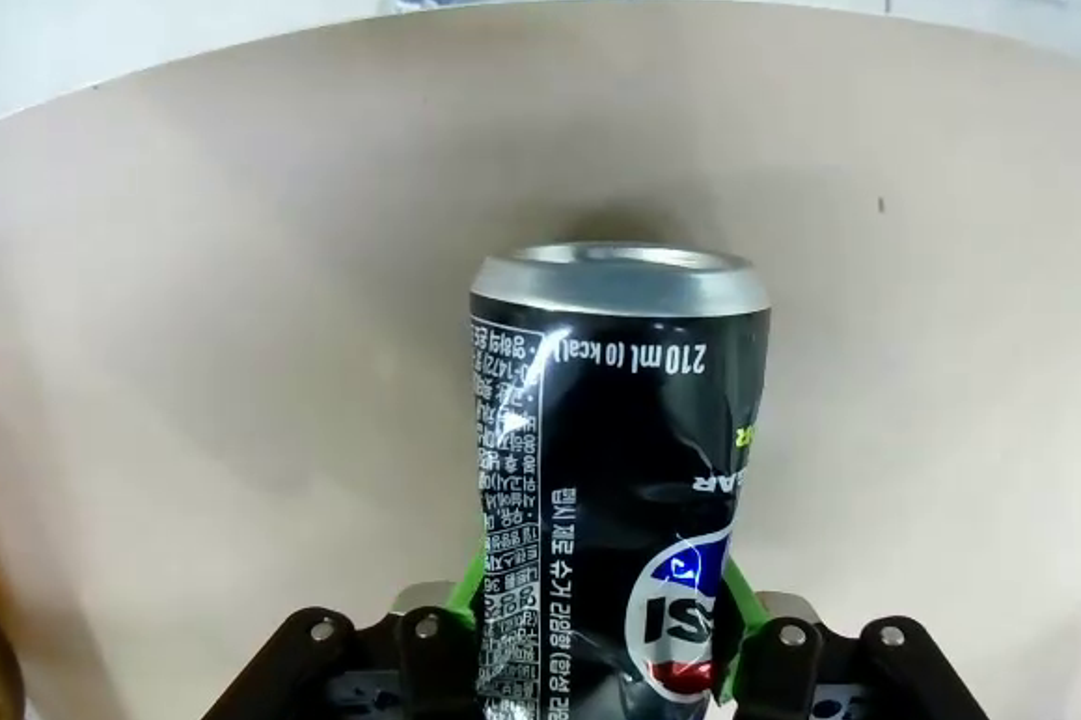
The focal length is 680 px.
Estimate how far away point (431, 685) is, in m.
0.092
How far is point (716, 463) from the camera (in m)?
0.099
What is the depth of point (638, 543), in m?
0.100
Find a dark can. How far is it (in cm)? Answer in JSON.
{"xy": [617, 349], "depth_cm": 9.3}
